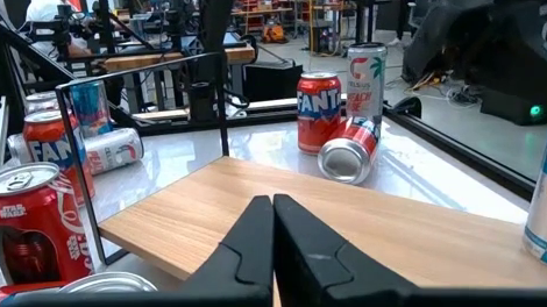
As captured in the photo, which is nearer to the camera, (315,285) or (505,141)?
(315,285)

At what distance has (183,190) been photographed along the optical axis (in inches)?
16.25

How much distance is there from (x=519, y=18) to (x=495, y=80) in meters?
0.040

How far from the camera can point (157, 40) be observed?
6.698ft

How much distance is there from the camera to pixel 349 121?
1.805ft

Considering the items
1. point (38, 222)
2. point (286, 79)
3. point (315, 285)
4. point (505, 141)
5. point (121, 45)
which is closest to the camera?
point (315, 285)

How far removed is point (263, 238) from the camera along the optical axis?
0.076 metres

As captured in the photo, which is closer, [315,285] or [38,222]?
[315,285]

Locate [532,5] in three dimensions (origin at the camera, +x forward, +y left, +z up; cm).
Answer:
(24.5, -15.7, 9.1)

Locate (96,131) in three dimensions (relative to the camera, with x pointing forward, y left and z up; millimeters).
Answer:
(599, 295, 36)

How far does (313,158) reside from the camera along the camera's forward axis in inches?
23.92

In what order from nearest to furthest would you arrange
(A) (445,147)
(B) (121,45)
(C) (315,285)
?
1. (C) (315,285)
2. (A) (445,147)
3. (B) (121,45)

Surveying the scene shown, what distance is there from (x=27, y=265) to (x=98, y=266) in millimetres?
89

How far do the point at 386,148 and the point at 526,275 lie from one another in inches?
14.71

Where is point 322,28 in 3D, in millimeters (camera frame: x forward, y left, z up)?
(4084, -515, 1332)

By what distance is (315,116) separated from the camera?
1.926 feet

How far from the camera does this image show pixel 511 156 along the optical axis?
250.1 centimetres

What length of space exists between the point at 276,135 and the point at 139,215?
39.2cm

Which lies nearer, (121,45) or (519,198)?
(519,198)

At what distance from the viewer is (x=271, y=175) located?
432 millimetres

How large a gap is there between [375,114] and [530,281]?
344mm

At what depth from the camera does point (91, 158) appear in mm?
547

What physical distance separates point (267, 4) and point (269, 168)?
388.5 cm
